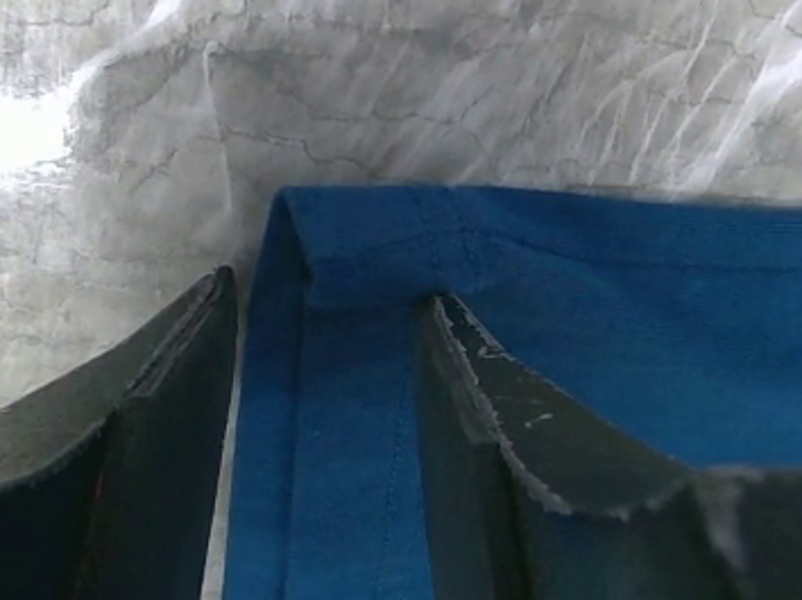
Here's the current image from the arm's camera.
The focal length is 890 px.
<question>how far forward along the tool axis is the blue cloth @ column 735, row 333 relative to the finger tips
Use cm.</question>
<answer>0.7 cm</answer>
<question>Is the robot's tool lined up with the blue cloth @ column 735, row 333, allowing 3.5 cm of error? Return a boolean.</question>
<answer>false</answer>
